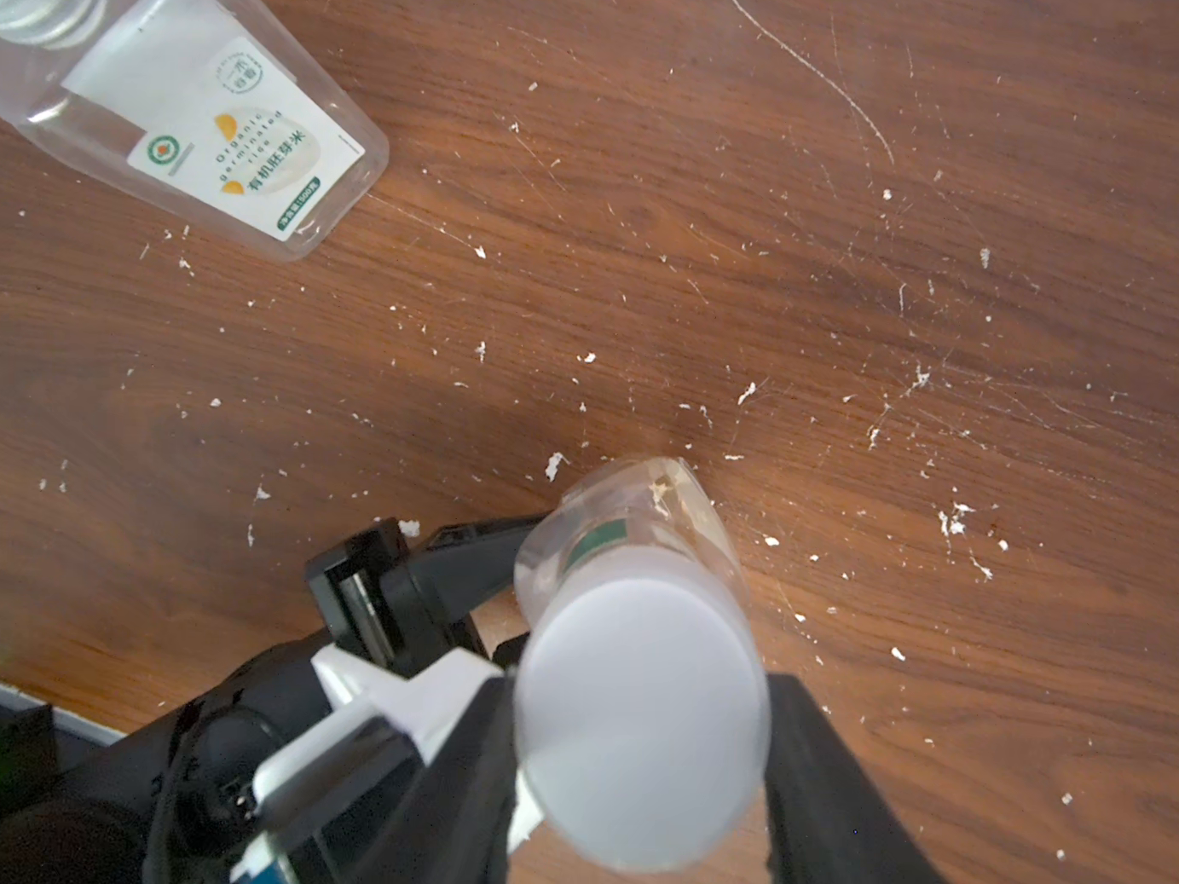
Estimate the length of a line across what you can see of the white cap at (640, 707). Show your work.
Actual span ≈ 3.7 cm
Edge pixels: (515, 707), (768, 707)
Span in the image = 768 − 515 = 253 px
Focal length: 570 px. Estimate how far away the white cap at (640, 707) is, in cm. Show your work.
Distance = focal length × actual span ÷ span in the image = 570 × 3.7 ÷ 253 = 8.3 cm
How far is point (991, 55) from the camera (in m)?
0.30
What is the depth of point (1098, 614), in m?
0.28
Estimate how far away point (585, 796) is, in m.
0.09
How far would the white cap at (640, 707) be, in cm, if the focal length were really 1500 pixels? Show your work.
Distance = focal length × actual span ÷ span in the image = 1500 × 3.7 ÷ 253 = 21.9 cm
